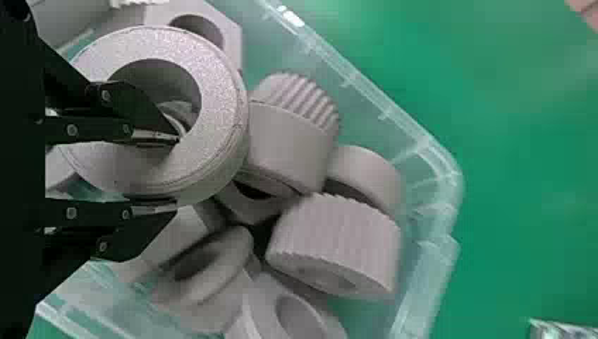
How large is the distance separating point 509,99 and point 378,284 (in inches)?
22.15

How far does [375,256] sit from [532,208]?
47.0 centimetres

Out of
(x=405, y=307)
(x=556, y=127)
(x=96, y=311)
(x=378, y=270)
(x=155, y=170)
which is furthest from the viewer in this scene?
(x=556, y=127)

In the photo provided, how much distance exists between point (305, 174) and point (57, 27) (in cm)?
26.0

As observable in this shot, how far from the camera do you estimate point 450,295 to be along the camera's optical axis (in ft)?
1.37

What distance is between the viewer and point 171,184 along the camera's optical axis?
0.15 m

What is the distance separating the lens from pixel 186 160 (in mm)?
147

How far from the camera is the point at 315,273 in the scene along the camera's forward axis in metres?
0.26

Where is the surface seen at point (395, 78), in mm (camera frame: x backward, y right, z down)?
(-499, 156, -154)

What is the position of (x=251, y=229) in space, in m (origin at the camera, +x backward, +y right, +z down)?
(-0.324, -0.052, 0.061)

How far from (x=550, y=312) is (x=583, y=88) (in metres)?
0.55

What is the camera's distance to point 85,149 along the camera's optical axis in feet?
0.47

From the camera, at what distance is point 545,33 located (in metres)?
0.71

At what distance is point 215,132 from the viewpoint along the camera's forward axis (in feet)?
0.50

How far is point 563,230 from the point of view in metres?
0.54

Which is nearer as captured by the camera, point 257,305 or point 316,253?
point 316,253

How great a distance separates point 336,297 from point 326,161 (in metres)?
0.15

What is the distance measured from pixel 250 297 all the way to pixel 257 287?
0.043ft

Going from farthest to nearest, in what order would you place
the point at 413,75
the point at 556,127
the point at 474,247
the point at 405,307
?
the point at 556,127 → the point at 413,75 → the point at 474,247 → the point at 405,307

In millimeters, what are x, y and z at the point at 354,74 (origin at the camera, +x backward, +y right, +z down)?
(-282, 50, -91)

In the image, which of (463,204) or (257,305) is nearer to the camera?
(257,305)

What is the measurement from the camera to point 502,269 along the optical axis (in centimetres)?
46.6

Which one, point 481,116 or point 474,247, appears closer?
point 474,247
